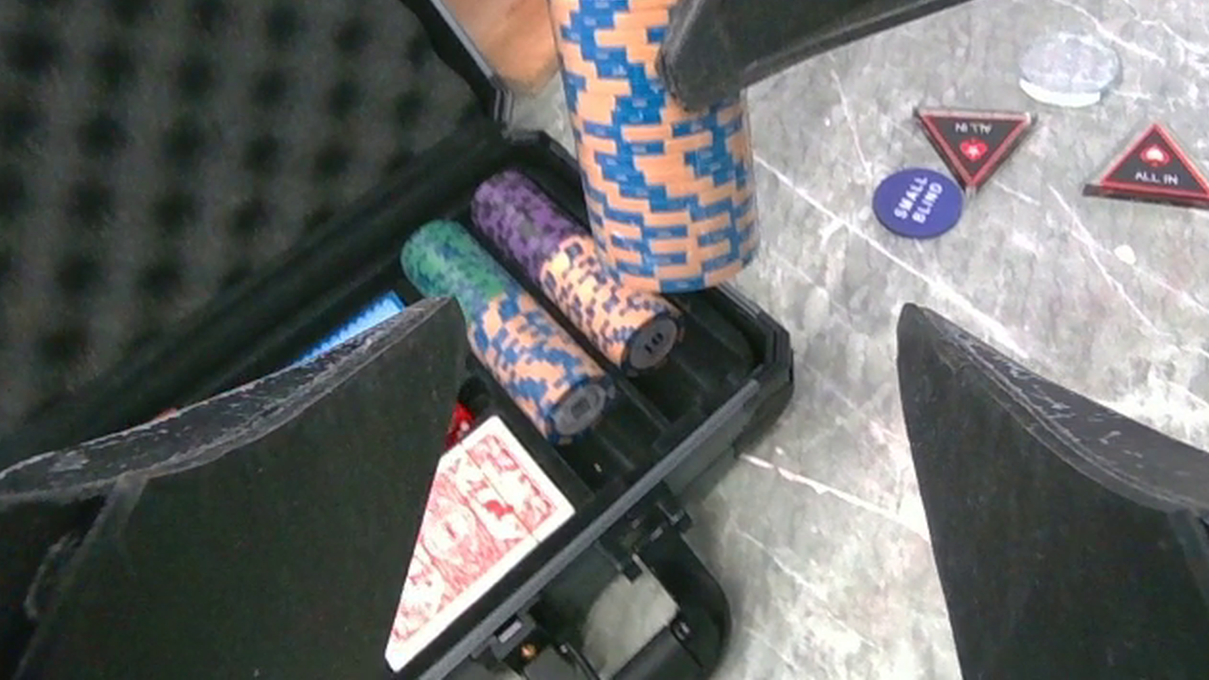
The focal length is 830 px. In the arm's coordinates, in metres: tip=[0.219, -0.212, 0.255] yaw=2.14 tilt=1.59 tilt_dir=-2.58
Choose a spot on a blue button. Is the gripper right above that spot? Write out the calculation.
Blue button: at (916, 200)
Going straight down, the gripper lands at: (799, 653)
Offset right in the image: about 0.079 m
Offset up in the image: about 0.224 m
Image right, in the arm's axes = (cos(yaw), sin(yaw)) = (cos(2.14), sin(2.14)) = (-0.539, 0.842)
Image up, in the arm's axes = (-sin(yaw), cos(yaw)) = (-0.842, -0.539)
Move = offset right * image right + offset up * image up = 0.079 * (-0.539, 0.842) + 0.224 * (-0.842, -0.539) = (-0.231, -0.054) m
New position = tip + move = (0.219, -0.212) + (-0.231, -0.054) = (-0.012, -0.266) m
Length of the move = sqrt((-0.231)^2 + (-0.054)^2) = 0.237 m
Lined up (within 0.02 m)? 0.237 >= 0.02, so no
